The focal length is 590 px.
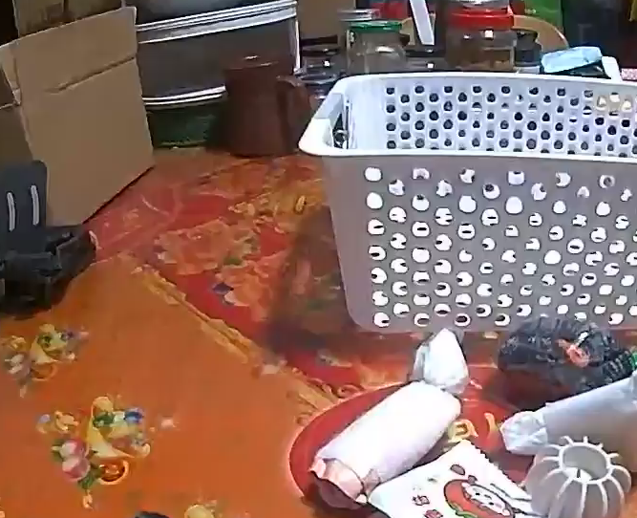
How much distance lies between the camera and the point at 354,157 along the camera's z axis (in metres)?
0.281

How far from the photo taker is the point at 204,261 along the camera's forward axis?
47.0cm

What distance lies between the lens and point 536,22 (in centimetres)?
111.7

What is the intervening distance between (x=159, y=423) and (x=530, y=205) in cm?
22.9

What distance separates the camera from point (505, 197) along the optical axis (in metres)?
0.277

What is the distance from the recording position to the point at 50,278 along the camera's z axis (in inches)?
16.82

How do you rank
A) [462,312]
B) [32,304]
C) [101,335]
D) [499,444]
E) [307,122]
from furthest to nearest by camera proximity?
[307,122]
[32,304]
[101,335]
[462,312]
[499,444]

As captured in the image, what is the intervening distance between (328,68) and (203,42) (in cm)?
16.2

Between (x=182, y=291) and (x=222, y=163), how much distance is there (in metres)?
0.279

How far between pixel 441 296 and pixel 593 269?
3.35 inches

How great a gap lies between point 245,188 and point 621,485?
1.544 feet

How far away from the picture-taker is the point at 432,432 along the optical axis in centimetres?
25.6

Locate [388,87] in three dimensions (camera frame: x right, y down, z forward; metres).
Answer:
(0.052, -0.139, 0.461)

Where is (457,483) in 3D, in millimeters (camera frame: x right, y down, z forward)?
(58, 95, 233)

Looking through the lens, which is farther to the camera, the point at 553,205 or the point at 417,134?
the point at 417,134

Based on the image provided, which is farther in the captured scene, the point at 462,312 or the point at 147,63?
the point at 147,63

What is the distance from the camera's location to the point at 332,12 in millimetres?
1112

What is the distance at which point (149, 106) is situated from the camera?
75.2cm

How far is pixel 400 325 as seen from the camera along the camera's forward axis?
33.6 cm

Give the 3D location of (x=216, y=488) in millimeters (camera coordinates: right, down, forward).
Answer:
(-53, 108, 267)

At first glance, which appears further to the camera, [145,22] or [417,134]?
[145,22]

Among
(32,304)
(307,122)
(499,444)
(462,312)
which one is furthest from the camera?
(307,122)

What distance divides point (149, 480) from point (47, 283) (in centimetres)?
22.4
